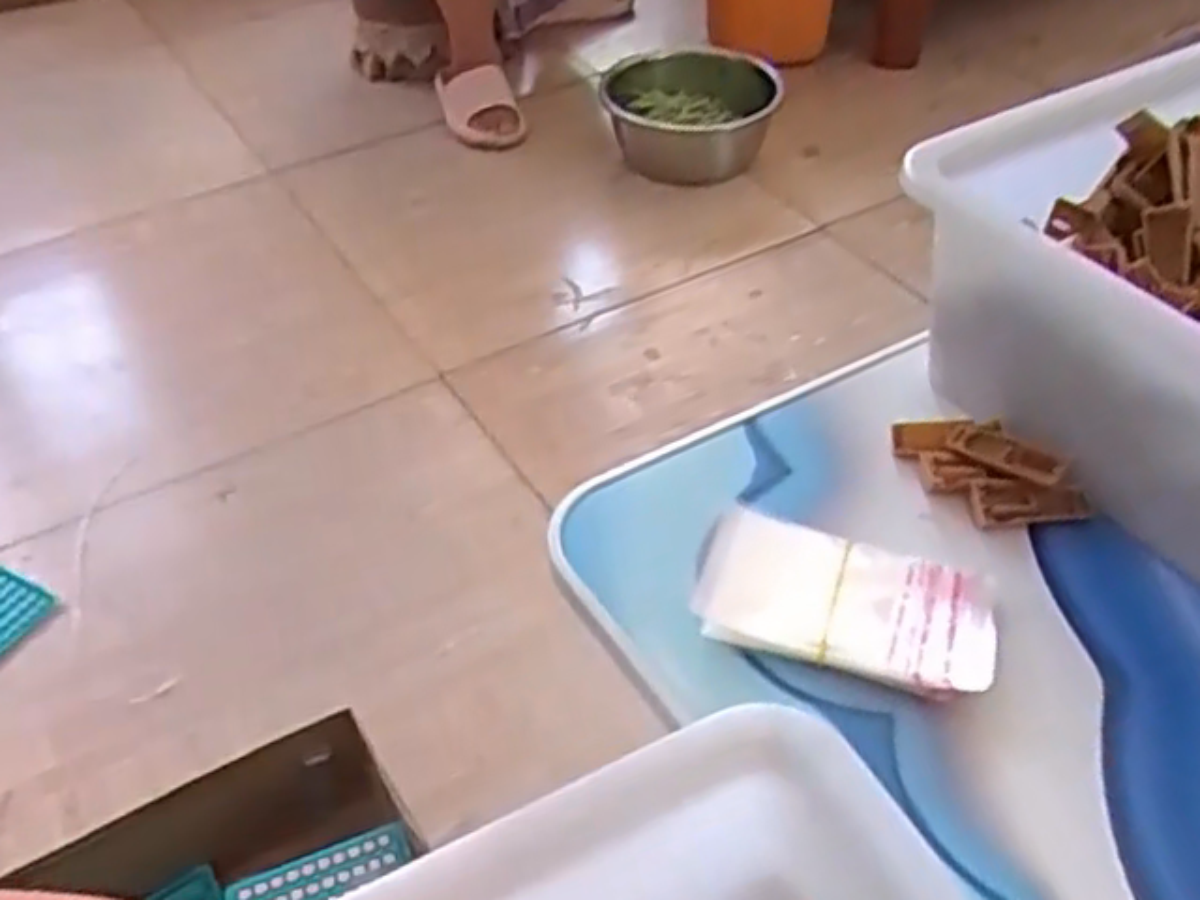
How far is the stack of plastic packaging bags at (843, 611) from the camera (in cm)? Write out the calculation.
Opposite edges: (701, 565), (997, 650)
Real size ≈ 12.2 cm
Apparent size = √((997 − 701)² + (650 − 565)²) = 308 px
Focal length ≈ 1120 px
Distance from the camera = focal length × real size / apparent size = 1120 × 12.2 / 308 = 44.4 cm
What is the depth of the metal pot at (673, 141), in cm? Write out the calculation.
Opposite edges: (599, 97), (783, 97)
Real size ≈ 29.4 cm
Apparent size = 783 − 599 = 184 px
Distance from the camera = focal length × real size / apparent size = 1120 × 29.4 / 184 = 179.0 cm
